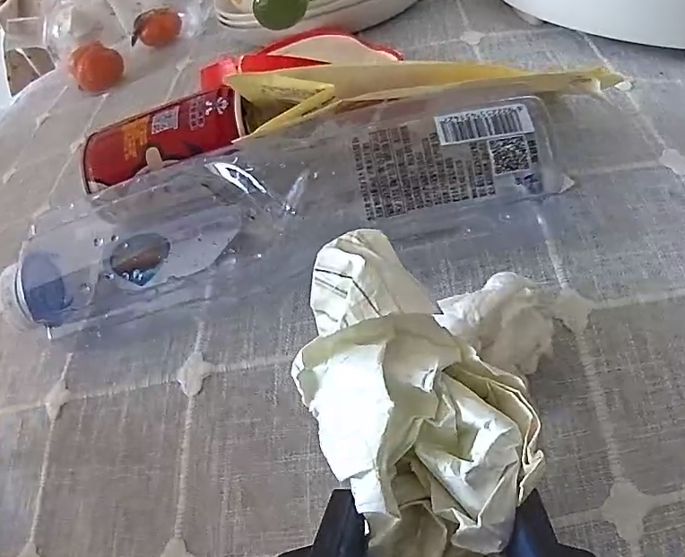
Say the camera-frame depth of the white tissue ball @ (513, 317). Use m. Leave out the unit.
0.155
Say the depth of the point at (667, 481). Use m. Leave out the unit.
0.133
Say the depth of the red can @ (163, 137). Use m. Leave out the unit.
0.240
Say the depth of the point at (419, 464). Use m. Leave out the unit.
0.109
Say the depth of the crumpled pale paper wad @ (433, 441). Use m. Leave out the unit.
0.109
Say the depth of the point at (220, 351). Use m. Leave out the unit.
0.207
